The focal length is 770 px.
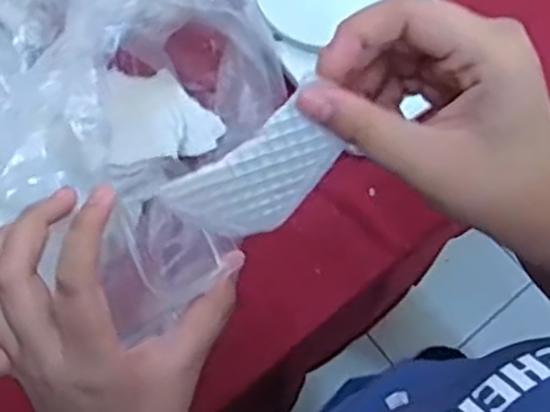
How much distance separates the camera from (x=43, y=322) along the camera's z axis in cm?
30.1

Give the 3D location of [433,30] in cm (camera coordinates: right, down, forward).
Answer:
(5.5, -6.1, 26.8)

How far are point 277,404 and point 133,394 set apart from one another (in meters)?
0.528

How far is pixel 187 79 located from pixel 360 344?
88.4cm

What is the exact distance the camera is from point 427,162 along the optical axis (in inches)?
11.01

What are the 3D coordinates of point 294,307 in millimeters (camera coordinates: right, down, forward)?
(14, 74, 560)

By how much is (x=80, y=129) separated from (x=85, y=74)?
33 mm

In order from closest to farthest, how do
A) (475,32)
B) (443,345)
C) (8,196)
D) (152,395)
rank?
(475,32), (152,395), (8,196), (443,345)

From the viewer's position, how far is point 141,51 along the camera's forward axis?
0.585 metres

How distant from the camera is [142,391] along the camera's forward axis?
1.066 ft

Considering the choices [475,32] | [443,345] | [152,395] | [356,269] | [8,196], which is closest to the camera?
[475,32]

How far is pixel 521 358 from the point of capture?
0.324 m

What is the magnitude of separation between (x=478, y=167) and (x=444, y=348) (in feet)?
3.773

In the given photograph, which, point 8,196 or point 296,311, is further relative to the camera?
point 296,311

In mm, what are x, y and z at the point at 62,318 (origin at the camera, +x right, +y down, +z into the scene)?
(-82, 43, 295)

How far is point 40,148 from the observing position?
1.419ft

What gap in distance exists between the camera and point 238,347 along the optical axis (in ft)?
1.840

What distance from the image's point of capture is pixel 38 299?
0.301 metres

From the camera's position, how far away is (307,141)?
0.304m

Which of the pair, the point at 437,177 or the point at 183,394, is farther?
the point at 183,394

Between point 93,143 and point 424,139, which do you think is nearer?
point 424,139

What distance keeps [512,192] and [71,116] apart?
0.253 m
